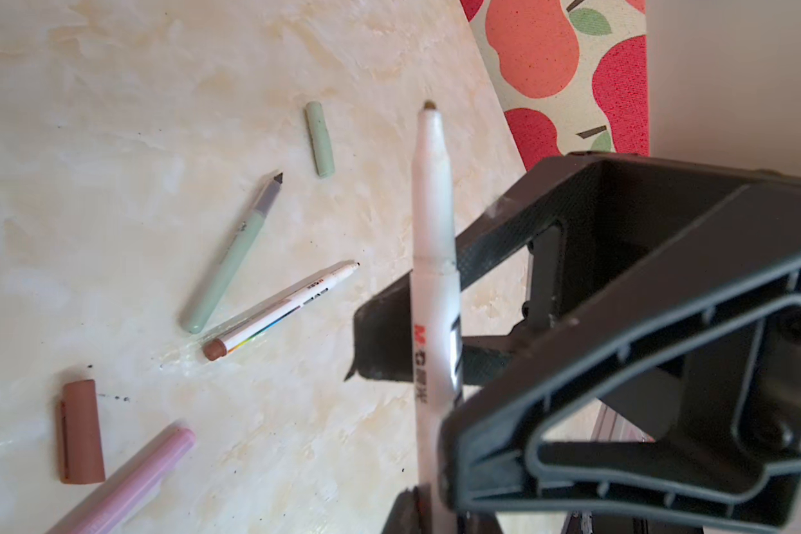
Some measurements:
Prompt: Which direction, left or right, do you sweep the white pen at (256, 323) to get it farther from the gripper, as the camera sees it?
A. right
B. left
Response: B. left

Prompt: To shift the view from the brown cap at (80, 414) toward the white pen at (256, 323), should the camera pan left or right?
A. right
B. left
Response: A. right

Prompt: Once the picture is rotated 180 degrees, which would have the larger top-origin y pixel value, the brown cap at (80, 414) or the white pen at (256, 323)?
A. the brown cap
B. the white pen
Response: B. the white pen

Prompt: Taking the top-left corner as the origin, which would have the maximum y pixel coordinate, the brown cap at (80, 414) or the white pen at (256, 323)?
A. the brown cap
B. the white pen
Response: A. the brown cap

